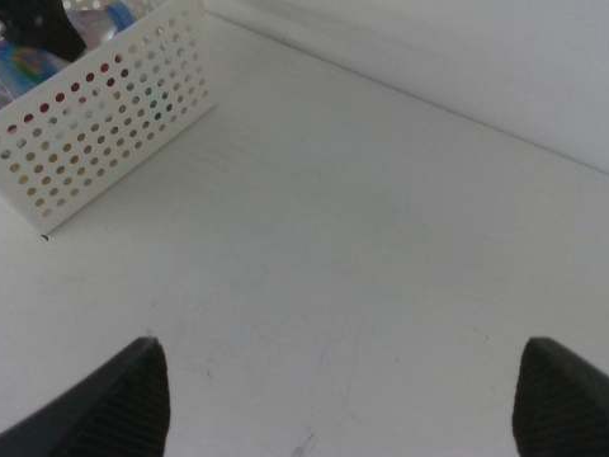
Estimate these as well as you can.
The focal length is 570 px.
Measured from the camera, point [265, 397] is 44 centimetres away.
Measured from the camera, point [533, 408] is 11 centimetres away.
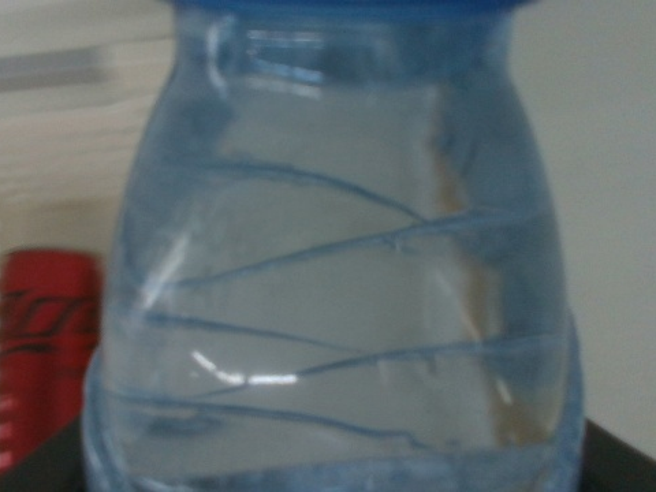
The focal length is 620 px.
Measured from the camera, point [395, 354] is 21 centimetres away.
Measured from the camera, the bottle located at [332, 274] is 25 centimetres away.
